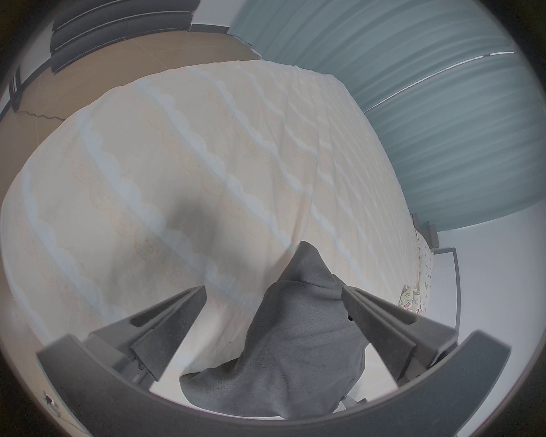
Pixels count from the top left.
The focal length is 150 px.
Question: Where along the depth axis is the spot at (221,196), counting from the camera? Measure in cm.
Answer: That's 13.2 cm.

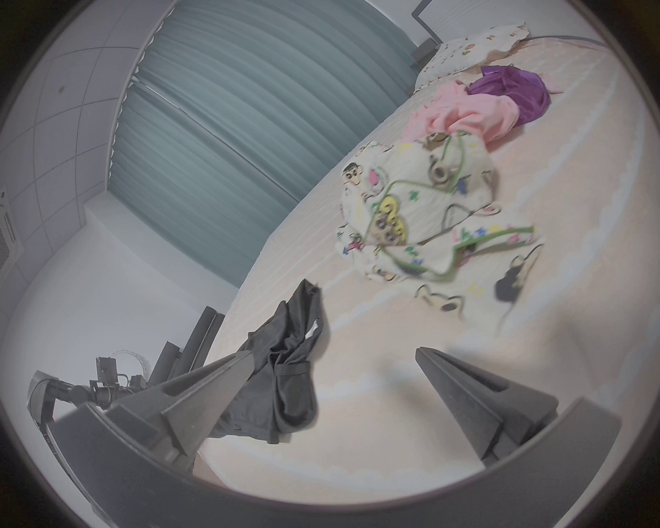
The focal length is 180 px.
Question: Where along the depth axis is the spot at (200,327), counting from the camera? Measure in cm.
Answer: That's 181.6 cm.

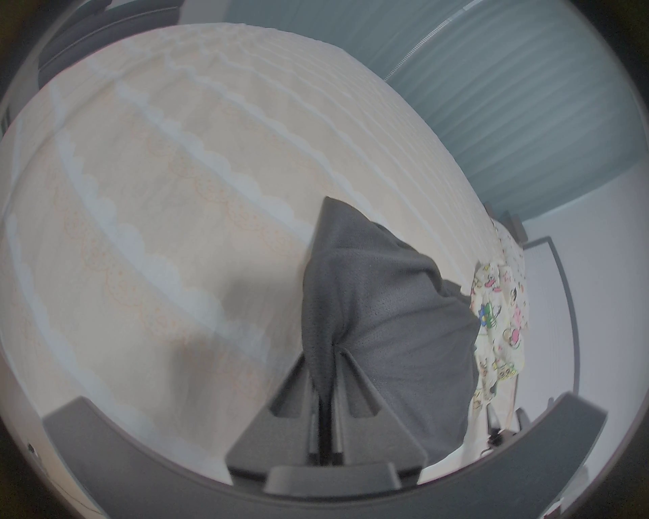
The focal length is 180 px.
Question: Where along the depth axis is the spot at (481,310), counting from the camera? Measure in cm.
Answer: That's 26.2 cm.

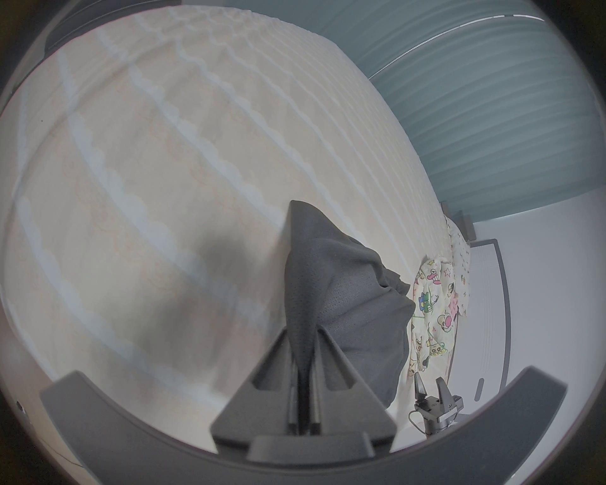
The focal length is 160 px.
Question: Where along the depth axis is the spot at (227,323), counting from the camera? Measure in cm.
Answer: That's 10.7 cm.

